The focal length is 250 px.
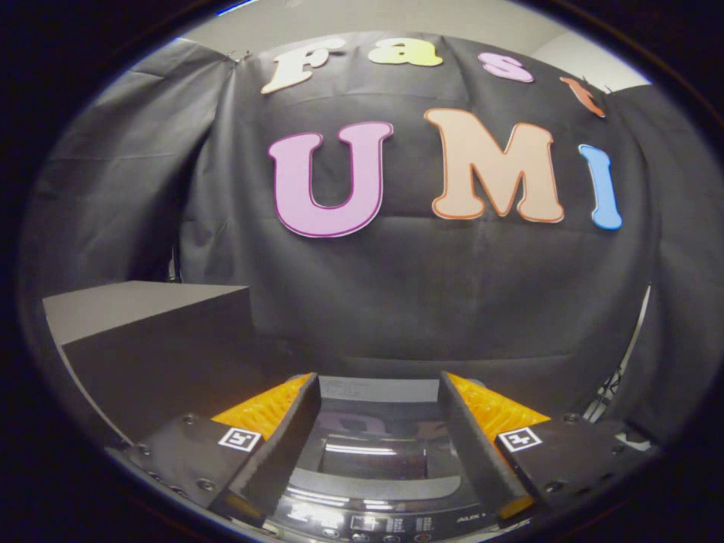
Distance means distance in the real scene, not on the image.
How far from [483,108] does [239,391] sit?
30.84 inches

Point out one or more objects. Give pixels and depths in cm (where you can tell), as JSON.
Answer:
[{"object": "control panel", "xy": [381, 523]}, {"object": "black cloth wall", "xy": [426, 301], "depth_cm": 50.5}, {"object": "washer", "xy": [381, 482]}, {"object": "dark box", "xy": [147, 332]}, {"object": "dark glossy lid", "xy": [373, 452]}, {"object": "small square black-and-white marker", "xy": [239, 440], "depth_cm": 5.9}]

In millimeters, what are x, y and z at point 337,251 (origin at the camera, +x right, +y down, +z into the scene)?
(-54, -50, 533)

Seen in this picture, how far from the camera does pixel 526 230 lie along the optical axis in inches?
17.18

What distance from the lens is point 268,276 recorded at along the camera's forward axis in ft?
1.916

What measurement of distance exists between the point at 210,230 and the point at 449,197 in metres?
0.593

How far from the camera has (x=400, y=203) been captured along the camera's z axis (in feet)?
1.549

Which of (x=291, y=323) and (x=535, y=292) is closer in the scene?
(x=535, y=292)

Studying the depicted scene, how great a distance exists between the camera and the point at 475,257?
0.468 m

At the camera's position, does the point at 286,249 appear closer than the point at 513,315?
No

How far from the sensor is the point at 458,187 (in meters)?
0.432

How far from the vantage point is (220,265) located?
0.592 m

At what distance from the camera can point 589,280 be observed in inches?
16.60

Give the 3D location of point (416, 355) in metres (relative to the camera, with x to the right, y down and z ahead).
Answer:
(0.123, 0.221, 0.526)

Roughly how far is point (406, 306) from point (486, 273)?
0.623ft

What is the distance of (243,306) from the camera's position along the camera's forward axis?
0.334 meters

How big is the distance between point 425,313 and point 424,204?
0.262 meters
